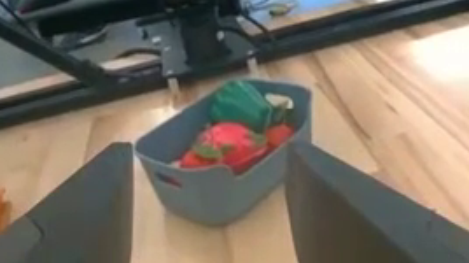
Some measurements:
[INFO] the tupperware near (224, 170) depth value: 43 cm
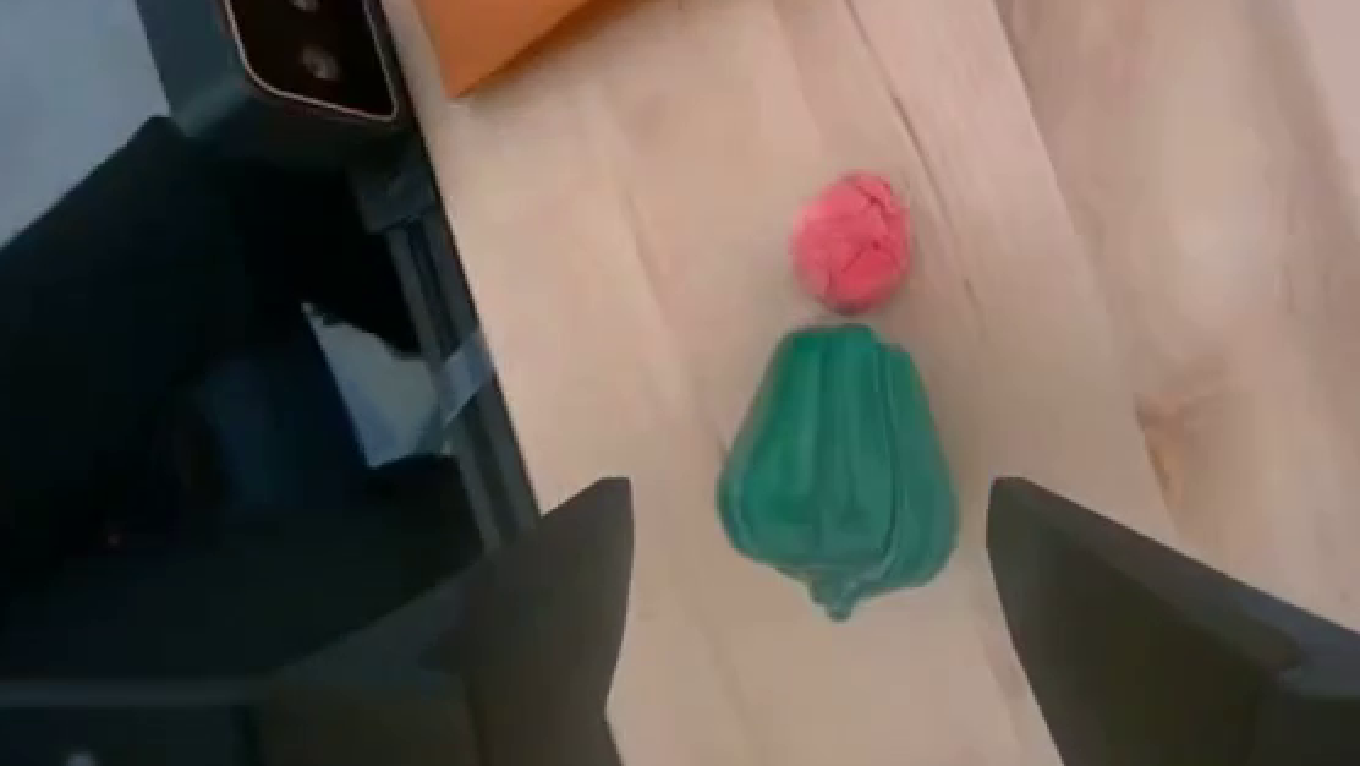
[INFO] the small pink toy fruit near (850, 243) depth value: 17 cm
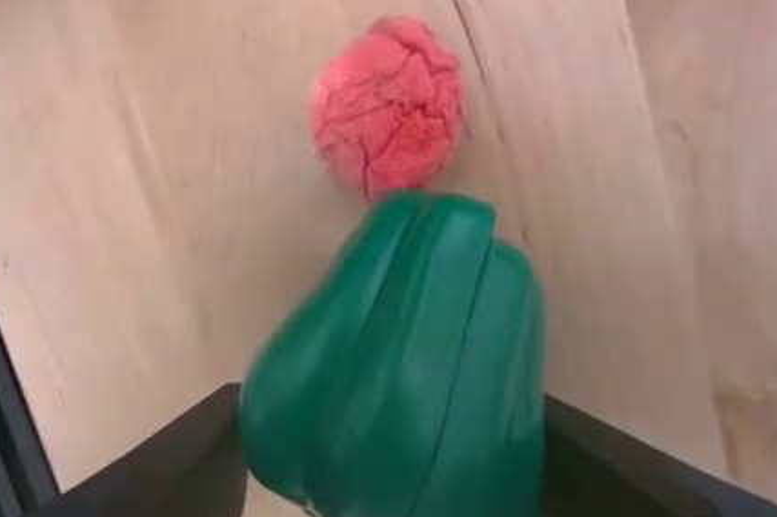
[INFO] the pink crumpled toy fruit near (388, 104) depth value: 10 cm
